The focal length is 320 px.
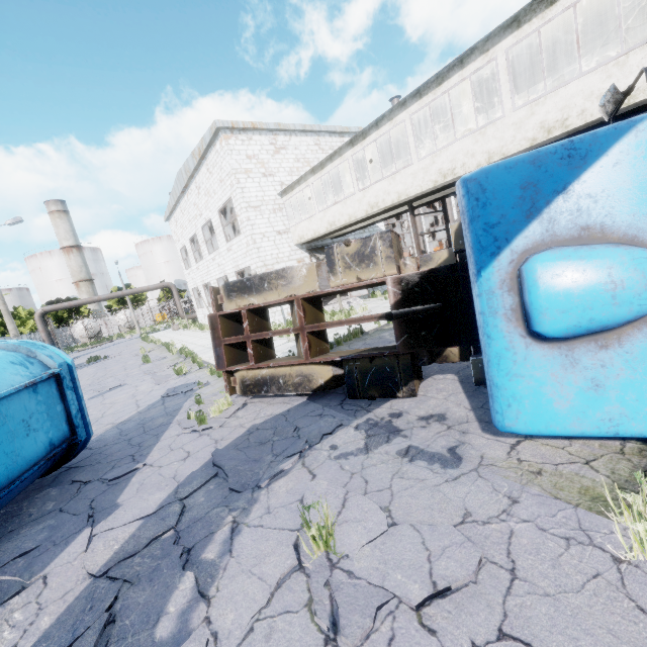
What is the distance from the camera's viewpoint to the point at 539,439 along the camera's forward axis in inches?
159

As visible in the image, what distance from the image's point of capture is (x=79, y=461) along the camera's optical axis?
6781 millimetres

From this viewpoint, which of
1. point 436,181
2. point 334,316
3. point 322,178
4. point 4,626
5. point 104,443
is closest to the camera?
point 4,626

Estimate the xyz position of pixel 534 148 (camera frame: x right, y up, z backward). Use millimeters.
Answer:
(5778, 4808, -8867)

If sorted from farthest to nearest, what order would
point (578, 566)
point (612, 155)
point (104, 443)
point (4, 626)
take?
point (104, 443)
point (4, 626)
point (612, 155)
point (578, 566)

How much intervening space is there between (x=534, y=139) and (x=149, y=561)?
11554 millimetres

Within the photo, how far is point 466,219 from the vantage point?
343 cm

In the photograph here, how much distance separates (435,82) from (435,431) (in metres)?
10.7

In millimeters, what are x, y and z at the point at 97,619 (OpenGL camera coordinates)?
(-2046, -2678, -2930)

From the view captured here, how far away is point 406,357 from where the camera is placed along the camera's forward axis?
595 centimetres

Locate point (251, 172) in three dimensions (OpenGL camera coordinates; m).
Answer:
(-4.01, 8.39, -17.97)

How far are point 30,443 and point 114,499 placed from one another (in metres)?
1.79

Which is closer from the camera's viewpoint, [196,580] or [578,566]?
[578,566]

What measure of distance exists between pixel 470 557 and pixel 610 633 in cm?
86

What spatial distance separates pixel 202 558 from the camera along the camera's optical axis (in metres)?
3.46

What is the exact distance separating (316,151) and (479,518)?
2149cm

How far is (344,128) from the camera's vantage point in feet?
69.5

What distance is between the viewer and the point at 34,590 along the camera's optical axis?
357 cm

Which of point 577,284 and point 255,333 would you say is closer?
point 577,284

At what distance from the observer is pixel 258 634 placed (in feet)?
8.45

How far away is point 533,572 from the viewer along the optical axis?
254cm

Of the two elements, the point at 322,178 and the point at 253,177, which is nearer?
the point at 253,177

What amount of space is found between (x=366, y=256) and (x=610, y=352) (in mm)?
4017
